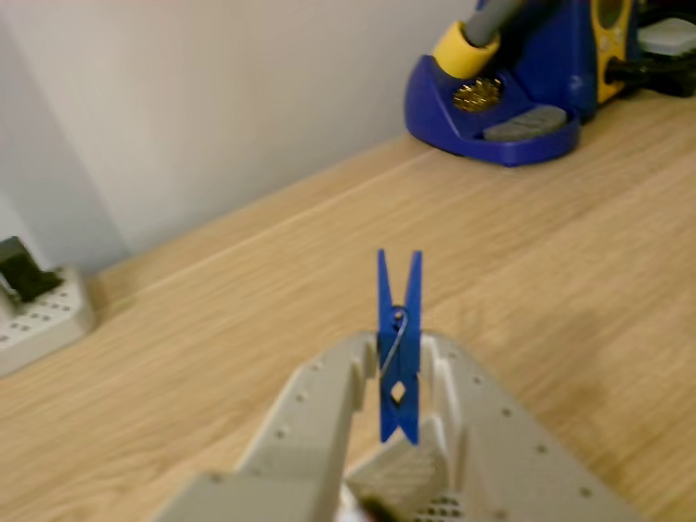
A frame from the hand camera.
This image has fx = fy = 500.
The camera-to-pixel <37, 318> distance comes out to 33cm.
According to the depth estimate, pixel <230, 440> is 23cm from the camera.
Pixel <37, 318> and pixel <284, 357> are 22cm apart.
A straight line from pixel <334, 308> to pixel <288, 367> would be 5cm long.
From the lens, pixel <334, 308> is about 31cm away.
